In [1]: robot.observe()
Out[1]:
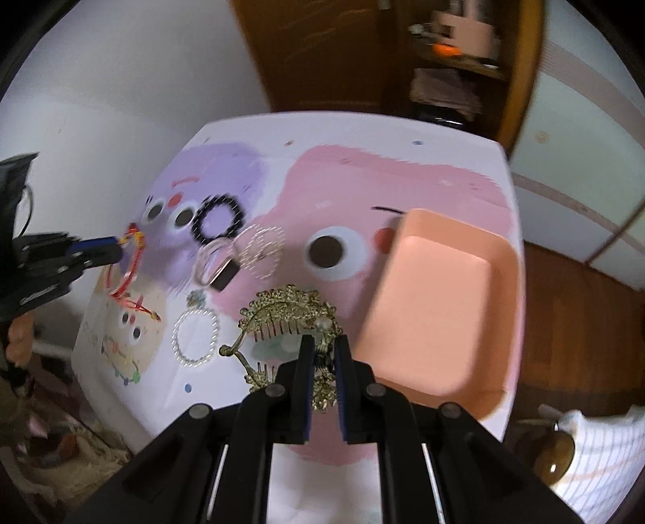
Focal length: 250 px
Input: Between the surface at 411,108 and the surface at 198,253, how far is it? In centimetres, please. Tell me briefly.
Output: Just about 142.6cm.
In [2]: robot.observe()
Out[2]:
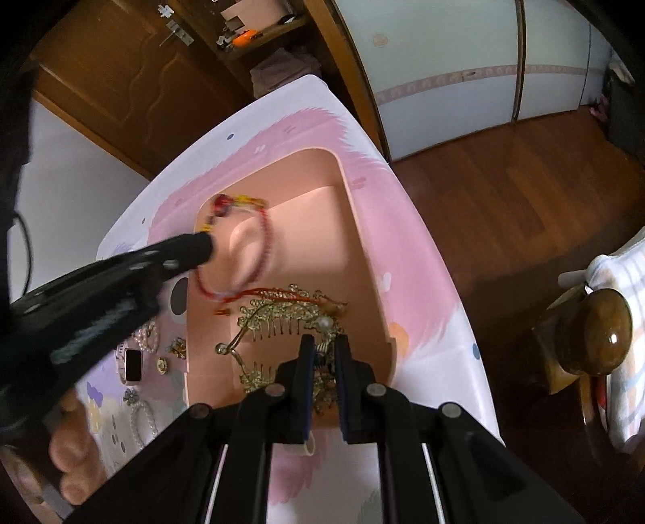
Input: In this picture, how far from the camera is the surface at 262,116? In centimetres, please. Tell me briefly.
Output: The depth is 29.7cm.
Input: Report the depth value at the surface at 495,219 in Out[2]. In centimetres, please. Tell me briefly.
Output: Estimated at 74.3cm.
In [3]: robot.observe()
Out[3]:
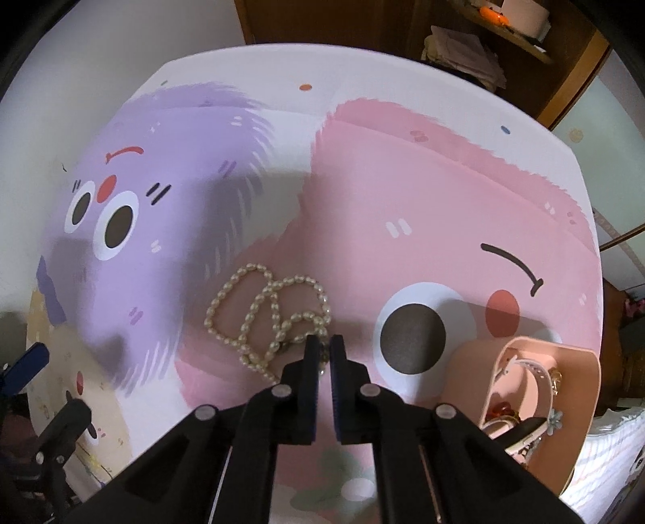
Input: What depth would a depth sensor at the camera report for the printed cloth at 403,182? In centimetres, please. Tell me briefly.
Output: The depth is 15.7cm.
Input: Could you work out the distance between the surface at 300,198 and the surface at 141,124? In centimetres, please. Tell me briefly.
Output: That's roughly 23.9cm.
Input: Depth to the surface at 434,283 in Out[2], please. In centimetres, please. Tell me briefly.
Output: Somewhere near 14.3cm.
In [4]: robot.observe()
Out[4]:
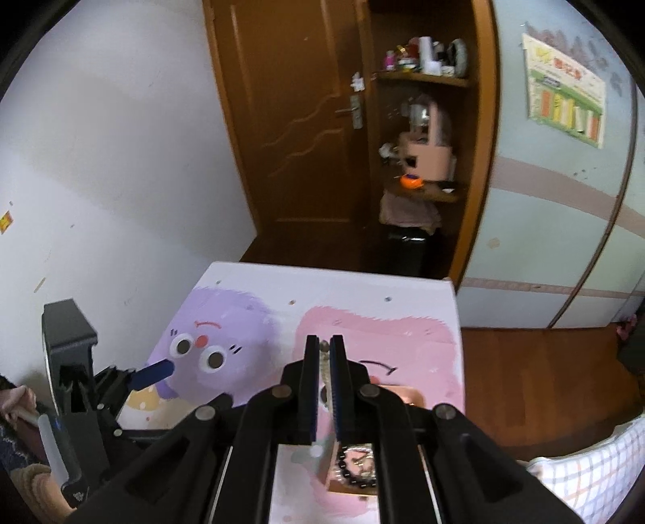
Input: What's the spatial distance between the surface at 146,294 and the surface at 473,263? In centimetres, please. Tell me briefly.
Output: I'd say 142.2cm.
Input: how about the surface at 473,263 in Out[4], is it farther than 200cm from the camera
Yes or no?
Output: no
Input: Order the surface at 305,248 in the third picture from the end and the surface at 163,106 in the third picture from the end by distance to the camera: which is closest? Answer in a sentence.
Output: The surface at 305,248 in the third picture from the end is closer to the camera.
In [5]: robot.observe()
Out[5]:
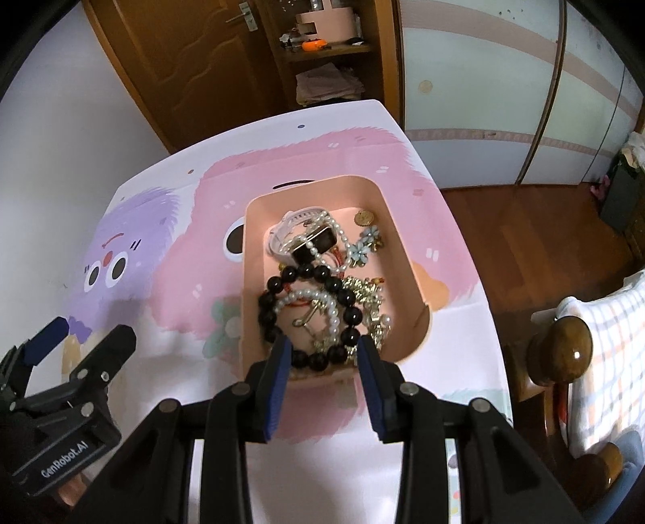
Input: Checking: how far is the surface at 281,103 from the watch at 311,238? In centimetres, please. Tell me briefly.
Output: The distance is about 140.1cm.
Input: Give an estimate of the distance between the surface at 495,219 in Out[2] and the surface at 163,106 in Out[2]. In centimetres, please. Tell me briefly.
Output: Best guess: 168.1cm.
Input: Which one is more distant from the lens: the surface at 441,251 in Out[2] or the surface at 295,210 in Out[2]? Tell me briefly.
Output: I'd go with the surface at 441,251 in Out[2].
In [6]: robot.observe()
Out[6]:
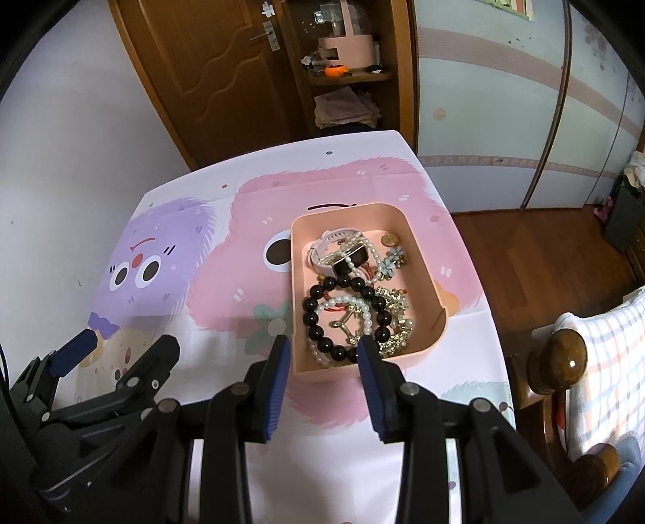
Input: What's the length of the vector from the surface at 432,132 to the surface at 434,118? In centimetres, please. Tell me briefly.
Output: Approximately 6.3cm.
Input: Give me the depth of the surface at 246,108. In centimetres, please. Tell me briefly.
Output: I'd say 115.6cm.
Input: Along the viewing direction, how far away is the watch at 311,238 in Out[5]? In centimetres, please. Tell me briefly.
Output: The depth is 20.9cm.
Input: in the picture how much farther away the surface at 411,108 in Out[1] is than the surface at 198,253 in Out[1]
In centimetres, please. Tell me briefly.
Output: I'd say 82.2cm.
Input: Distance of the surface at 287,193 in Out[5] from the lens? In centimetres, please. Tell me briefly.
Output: Roughly 23.2cm.
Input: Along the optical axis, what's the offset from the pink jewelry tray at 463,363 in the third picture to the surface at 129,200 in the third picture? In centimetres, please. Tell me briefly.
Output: 5.0cm farther.
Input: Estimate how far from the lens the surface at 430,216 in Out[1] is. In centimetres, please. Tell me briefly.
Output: Somewhere near 22.0cm.
